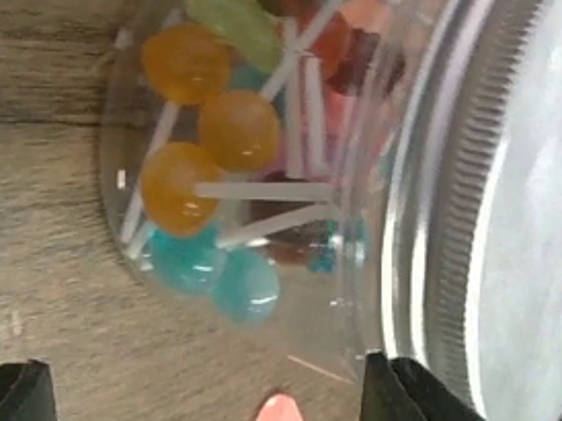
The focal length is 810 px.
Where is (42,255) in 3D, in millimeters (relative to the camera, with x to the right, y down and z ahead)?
(-41, 8, 135)

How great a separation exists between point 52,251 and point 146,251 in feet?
0.053

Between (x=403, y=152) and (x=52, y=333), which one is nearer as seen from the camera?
(x=403, y=152)

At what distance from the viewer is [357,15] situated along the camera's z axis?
0.115 metres

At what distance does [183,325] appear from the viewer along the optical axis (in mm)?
173

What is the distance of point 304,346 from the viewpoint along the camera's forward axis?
12.9 centimetres

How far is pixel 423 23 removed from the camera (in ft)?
0.354

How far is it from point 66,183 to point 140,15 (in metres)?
0.033

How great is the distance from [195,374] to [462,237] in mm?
95

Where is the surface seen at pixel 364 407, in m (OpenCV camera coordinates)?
(0.009, 0.023, 0.098)

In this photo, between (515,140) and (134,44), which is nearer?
(515,140)

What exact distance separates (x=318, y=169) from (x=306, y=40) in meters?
0.020

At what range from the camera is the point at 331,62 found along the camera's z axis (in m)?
0.114

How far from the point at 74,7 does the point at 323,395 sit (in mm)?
143

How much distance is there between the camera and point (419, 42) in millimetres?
107

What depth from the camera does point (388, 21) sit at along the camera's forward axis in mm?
112

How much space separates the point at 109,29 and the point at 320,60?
4.2 cm

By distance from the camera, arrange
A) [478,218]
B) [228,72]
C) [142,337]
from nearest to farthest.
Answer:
[478,218]
[228,72]
[142,337]

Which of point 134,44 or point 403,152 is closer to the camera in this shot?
point 403,152

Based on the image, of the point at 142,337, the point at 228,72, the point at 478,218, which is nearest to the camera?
the point at 478,218

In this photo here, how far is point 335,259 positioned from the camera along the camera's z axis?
4.43 inches

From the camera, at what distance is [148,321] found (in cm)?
16.3

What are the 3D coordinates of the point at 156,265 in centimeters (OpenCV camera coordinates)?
(-2.2, 0.9, 14.1)
